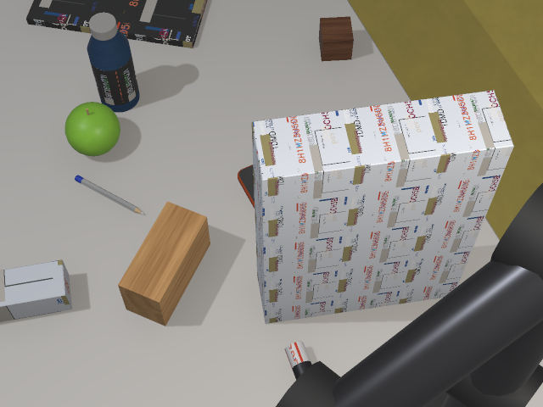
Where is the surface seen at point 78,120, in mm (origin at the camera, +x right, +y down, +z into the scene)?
(-222, -95, 1053)

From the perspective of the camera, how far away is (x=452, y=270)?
37.18 inches

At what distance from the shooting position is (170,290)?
95.6cm

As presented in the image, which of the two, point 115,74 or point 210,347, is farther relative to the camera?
point 115,74

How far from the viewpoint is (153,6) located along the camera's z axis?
120.3 centimetres

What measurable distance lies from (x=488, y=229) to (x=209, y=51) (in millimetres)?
419

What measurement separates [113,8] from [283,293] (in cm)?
49.4

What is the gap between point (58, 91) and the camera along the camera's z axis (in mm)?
1147

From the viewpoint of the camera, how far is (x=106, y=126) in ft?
3.468

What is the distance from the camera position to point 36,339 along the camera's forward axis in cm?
97.9

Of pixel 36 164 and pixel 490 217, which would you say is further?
pixel 490 217

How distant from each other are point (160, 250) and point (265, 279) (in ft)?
0.438

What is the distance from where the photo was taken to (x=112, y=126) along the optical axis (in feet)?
3.488

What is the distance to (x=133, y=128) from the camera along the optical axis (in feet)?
3.666

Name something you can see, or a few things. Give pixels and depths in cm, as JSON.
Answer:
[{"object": "block", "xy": [165, 263], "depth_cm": 95.5}, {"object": "box", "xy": [372, 202], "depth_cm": 79.3}]

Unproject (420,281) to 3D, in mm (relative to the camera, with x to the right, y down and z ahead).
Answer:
(155, 82, 955)

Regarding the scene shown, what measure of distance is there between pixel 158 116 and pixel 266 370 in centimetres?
35.3
